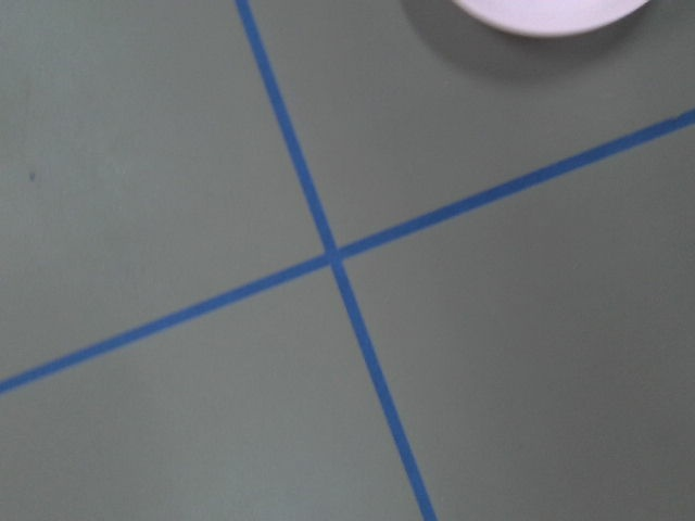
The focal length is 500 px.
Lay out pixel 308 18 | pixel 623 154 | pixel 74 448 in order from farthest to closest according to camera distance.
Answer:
1. pixel 74 448
2. pixel 308 18
3. pixel 623 154

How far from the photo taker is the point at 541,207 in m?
0.38

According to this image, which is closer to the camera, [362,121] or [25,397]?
[362,121]

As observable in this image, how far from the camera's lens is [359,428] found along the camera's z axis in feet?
1.31

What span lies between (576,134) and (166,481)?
426 millimetres

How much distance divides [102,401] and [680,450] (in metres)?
0.46

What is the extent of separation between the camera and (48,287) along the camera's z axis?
428 millimetres

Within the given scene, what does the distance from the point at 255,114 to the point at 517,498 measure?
361 millimetres

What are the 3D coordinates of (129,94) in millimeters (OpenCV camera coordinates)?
(-179, -138, 414)

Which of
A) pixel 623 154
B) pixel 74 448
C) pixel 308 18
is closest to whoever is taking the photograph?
pixel 623 154

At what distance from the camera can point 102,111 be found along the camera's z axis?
0.42 metres

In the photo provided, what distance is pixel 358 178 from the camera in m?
0.39

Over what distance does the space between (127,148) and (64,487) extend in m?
0.29

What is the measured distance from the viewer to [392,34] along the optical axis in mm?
386

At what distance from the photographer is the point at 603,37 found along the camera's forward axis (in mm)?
366

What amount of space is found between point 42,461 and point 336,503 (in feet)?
0.84

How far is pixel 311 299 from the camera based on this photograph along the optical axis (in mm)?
400

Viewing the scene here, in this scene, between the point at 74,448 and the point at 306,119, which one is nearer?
the point at 306,119

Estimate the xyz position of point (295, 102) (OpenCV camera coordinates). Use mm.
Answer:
(-41, -126, 397)

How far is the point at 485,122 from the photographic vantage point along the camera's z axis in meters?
0.38

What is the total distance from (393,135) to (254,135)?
110 mm

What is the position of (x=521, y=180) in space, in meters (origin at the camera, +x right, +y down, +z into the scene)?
(0.130, -0.061, 0.377)
